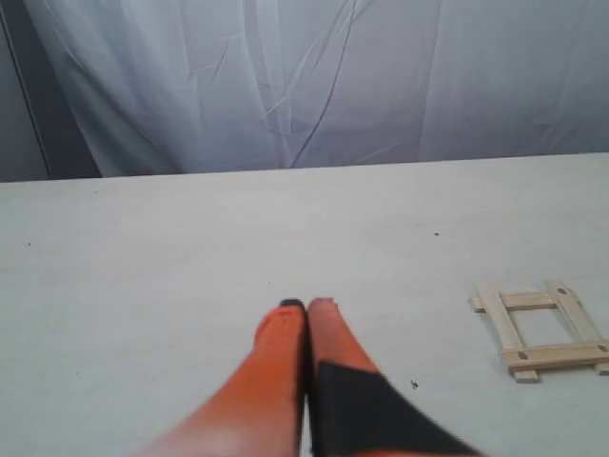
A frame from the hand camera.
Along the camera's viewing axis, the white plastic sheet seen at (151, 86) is 0.791 m out.
